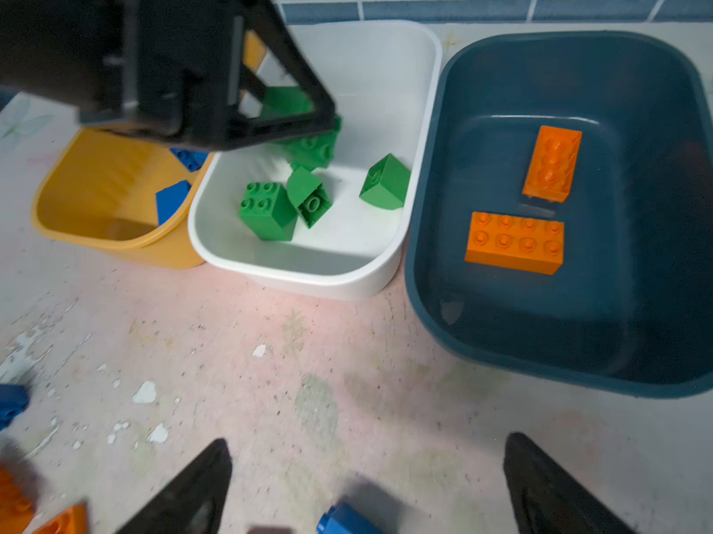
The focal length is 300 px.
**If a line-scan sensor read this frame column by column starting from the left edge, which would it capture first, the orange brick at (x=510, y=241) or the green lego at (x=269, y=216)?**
The green lego.

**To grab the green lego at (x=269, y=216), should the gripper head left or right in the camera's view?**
Left.

